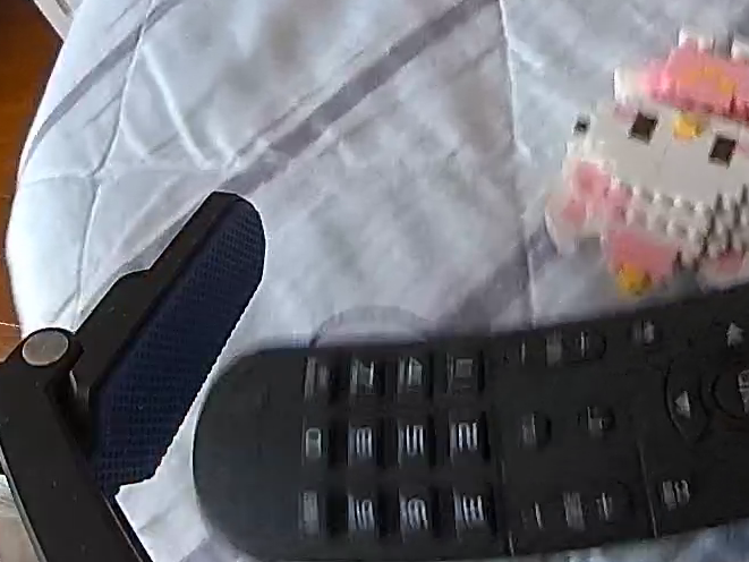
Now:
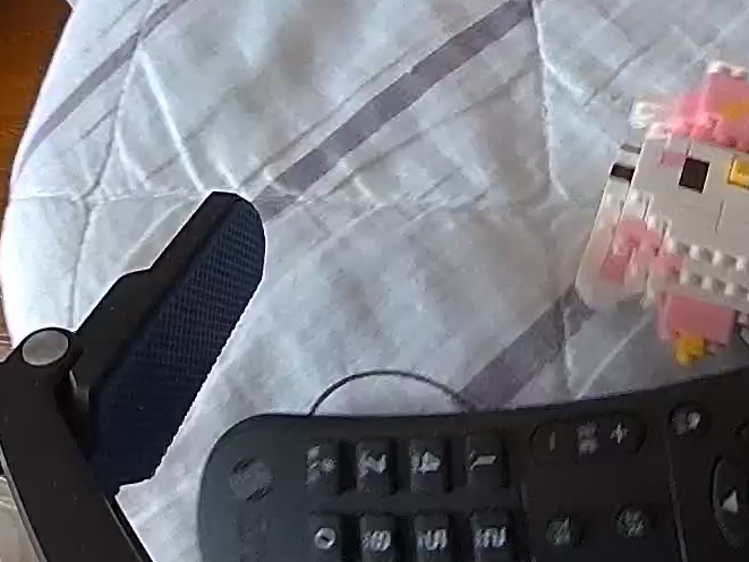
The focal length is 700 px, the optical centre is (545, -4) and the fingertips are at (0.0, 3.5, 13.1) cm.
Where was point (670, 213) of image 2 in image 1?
[616, 158]
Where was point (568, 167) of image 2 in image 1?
[530, 128]
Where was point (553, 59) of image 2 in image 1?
[516, 37]
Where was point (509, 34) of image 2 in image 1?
[477, 17]
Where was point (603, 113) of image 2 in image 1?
[561, 82]
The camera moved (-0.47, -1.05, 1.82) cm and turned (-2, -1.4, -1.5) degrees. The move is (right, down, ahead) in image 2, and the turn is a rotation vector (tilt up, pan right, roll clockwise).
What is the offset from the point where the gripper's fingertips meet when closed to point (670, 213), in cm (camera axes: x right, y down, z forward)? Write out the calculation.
In image 1: (616, 158)
Lens distortion: too large to triangulate
Depth by eye ≈ 10.7 cm
Right of the camera ≈ 2.0 cm
Down from the camera ≈ 3.5 cm
Offset = (right, down, depth) - fingertips = (2.0, 3.5, 10.7) - (0.0, 3.5, 13.1) = (2.0, 0.0, -2.4) cm
Would the fingertips close on that exact spot? yes
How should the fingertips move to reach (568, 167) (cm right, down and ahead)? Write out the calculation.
In image 1: (530, 128)
Lens distortion: small
Without the rotation = (530, 128) rotated by (2, 1.4, 1.5) degrees = (544, 103)
Shift in y = 103 - 167 = -64 px
Pixels from centre = 103 - (-4) = 107 px
Depth = (focal length · move down - pixels from centre · move ahead) / shift = (700 · (-1.05) - 107 · 1.82) / (-64) = (-735 - 194.74) / (-64) = -929.74 / (-64) = 14.5 cm
Right of the camera = (x - centre x) · depth / focal length = (568 - 545) · 14.5 / 700 = 0.5 cm
Down from the camera = (y - centre y) · depth / focal length = (167 - (-4)) · 14.5 / 700 = 3.5 cm
Offset = (right, down, depth) - fingertips = (0.5, 3.5, 14.5) - (0.0, 3.5, 13.1) = (0.5, 0.0, 1.4) cm
Would the fingertips close on that exact spot? maybe
